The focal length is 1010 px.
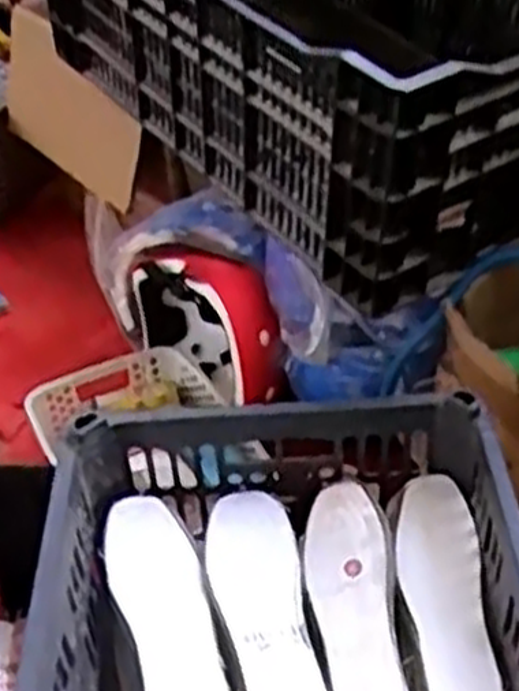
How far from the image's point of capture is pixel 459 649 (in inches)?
29.28

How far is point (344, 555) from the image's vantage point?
812 millimetres

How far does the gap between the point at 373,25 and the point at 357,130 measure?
1.914 ft

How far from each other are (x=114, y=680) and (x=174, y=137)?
56.0 centimetres

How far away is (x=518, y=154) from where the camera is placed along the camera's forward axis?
0.912 m

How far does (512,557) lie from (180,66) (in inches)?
22.47

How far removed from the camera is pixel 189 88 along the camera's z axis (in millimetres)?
1015

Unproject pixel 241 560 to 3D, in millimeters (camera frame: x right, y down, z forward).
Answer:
(-15, 174, 814)

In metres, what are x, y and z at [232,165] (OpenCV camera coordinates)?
(-0.026, -0.178, 1.025)

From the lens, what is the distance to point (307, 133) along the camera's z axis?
96.2 centimetres

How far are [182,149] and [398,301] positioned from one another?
12.27 inches

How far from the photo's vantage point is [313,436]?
0.848 m

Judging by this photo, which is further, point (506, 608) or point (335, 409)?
point (335, 409)

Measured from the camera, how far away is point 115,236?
125.3cm

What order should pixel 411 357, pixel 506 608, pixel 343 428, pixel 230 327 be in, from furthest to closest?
pixel 230 327 → pixel 411 357 → pixel 343 428 → pixel 506 608

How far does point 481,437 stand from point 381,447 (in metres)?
0.100

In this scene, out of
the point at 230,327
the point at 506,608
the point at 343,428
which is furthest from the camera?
the point at 230,327

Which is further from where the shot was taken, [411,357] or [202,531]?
[411,357]

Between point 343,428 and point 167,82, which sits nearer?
point 343,428

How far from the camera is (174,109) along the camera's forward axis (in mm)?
1058

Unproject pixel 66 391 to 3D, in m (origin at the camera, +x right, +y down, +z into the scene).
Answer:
(-0.221, 0.053, 1.179)

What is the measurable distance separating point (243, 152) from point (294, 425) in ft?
0.945

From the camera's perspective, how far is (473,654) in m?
0.731
